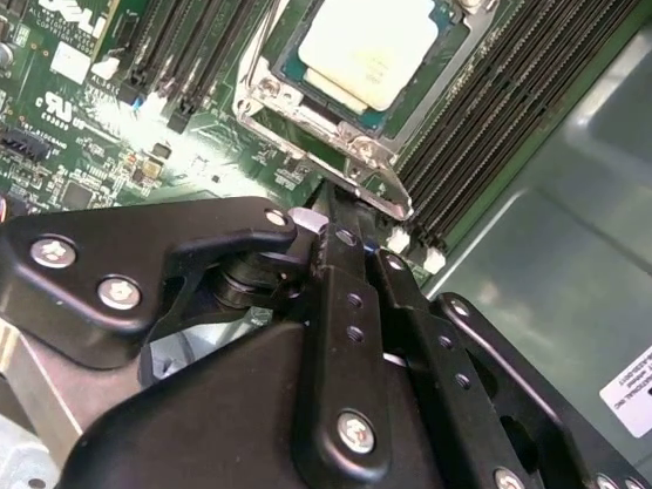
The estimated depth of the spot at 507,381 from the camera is 0.109m.
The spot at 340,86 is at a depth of 0.184m.
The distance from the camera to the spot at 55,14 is 0.170m.
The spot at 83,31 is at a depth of 0.174m.
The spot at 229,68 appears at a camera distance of 0.184m.
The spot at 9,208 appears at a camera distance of 0.192m.
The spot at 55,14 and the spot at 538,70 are 0.194m apart.
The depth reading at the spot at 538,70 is 0.192m.
